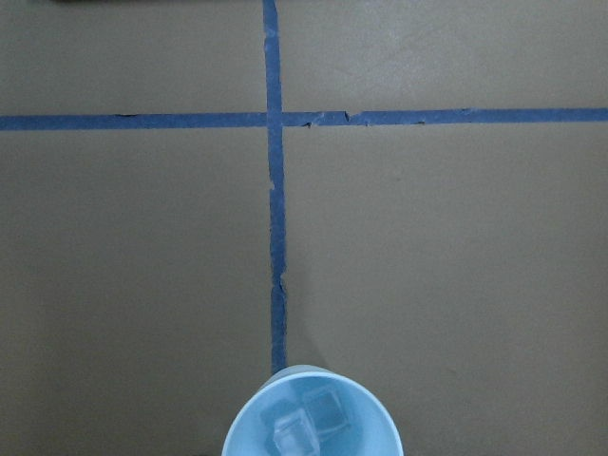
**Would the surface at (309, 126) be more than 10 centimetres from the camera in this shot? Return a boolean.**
True

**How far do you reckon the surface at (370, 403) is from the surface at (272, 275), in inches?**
They're about 4 inches apart.

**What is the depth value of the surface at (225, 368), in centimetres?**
Depth: 27 centimetres.

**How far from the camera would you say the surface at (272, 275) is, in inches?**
Maybe 11 inches.

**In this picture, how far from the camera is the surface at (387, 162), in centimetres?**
Maybe 29 centimetres.

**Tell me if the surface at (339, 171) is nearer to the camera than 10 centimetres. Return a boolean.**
False

